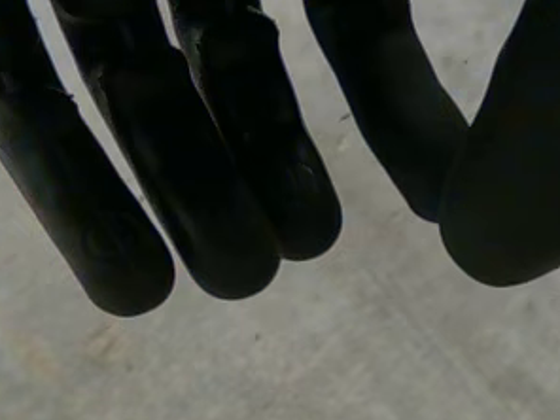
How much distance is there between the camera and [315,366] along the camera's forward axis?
71.4 cm

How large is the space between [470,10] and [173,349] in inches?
18.43

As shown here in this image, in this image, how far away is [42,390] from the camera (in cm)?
66.8

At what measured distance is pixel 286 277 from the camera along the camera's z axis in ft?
2.38

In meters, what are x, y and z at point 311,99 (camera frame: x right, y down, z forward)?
(0.032, -0.108, 0.761)

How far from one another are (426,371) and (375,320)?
0.244 feet

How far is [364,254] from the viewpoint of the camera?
74.2cm

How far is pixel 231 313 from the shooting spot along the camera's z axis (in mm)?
709

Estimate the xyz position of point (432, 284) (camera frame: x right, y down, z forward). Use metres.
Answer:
(0.156, 0.077, 0.748)

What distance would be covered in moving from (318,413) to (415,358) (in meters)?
0.11

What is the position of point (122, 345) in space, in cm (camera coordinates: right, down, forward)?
(-14.6, 12.6, 68.7)

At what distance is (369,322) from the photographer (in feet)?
2.40

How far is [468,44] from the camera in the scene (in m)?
0.80

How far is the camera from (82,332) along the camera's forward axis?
26.90 inches

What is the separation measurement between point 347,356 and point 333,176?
0.589 feet

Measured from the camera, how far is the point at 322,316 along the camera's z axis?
72.4 cm
